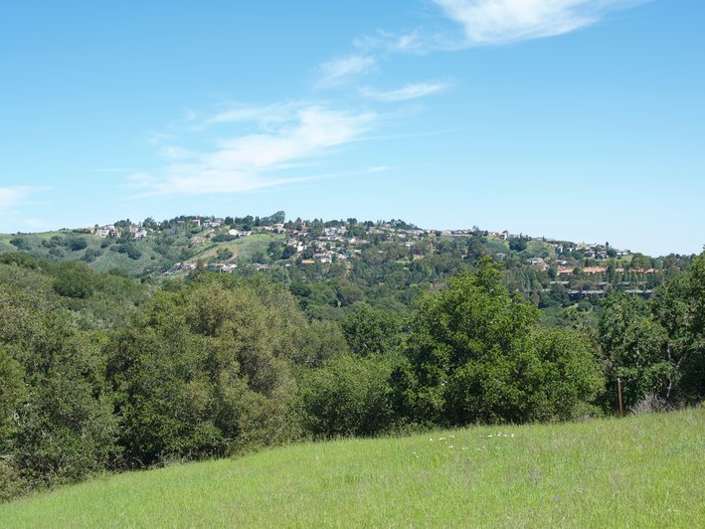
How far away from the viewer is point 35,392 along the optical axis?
24497 millimetres

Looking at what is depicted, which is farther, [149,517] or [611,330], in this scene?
[611,330]

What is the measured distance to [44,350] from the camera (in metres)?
26.8

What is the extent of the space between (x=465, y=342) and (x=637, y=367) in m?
16.7

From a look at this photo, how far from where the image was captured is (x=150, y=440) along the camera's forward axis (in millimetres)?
27506

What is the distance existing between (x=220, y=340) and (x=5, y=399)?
1121 cm

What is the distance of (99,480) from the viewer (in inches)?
898

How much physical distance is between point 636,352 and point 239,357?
78.0ft

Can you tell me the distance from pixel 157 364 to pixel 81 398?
3994 millimetres

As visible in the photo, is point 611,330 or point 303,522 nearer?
point 303,522

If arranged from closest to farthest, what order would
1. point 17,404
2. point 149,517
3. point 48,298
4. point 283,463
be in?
point 149,517, point 283,463, point 17,404, point 48,298

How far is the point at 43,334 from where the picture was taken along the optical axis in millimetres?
26768

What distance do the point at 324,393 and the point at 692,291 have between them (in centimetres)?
1982

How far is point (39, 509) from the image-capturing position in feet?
54.9

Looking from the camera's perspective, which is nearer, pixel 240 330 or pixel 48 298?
pixel 240 330

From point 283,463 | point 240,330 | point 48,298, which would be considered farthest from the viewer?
point 48,298

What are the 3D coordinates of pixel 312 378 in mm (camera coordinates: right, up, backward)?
(-2116, -6069, -31855)

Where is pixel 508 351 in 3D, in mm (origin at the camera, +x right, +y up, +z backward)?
(6522, -3640, -24946)

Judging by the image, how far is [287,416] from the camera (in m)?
32.1

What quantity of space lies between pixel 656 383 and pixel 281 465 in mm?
27225

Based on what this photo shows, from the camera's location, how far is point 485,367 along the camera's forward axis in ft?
77.8

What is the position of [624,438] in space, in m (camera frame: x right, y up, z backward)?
(5.99, -3.82, -13.10)

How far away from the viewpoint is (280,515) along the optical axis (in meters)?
10.7
